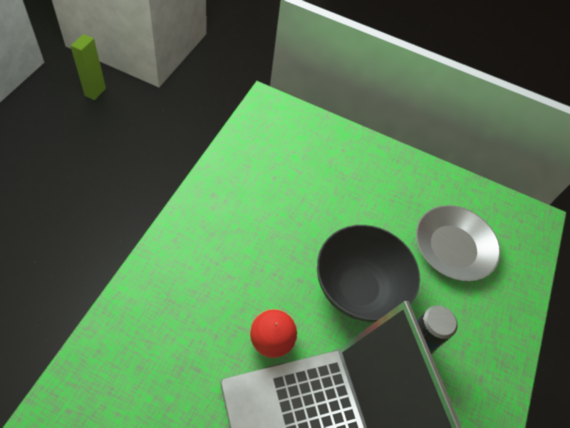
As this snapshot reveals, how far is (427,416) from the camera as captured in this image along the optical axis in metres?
0.714

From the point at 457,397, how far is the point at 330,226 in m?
0.376

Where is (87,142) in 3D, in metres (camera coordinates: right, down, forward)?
(-0.819, -0.297, 2.185)

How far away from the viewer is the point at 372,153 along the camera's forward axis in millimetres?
1138

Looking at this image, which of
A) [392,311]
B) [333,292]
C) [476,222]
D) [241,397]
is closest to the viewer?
[392,311]

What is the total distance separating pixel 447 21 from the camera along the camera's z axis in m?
2.892

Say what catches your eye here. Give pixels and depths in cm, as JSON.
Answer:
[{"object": "plate", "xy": [458, 242], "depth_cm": 103.7}]

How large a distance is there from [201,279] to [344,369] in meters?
0.292

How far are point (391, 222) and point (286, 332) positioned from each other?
0.345 meters

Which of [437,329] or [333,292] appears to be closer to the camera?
[437,329]

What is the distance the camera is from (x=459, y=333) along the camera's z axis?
94.0 cm

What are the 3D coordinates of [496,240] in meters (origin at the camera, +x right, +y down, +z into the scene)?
(0.413, 0.052, 1.027)

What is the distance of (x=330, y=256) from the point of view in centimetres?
95.9

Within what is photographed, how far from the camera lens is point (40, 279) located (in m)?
1.849

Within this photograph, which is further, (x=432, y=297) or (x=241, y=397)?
(x=432, y=297)

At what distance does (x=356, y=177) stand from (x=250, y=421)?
1.731ft

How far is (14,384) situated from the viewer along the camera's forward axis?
5.441ft

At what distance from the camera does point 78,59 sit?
6.975 feet
